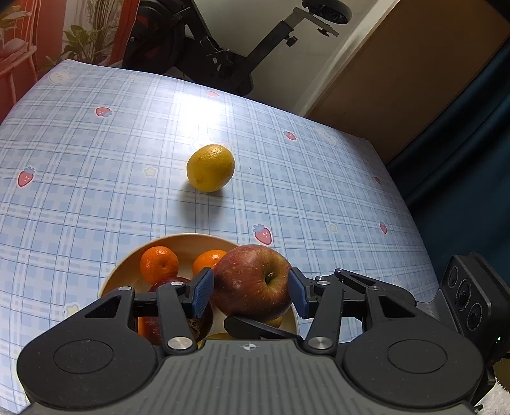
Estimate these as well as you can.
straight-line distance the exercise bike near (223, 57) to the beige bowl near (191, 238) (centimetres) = 78
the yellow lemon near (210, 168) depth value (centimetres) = 24
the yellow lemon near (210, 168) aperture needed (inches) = 2
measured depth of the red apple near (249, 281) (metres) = 0.13
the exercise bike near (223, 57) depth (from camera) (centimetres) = 72
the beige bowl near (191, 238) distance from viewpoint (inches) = 8
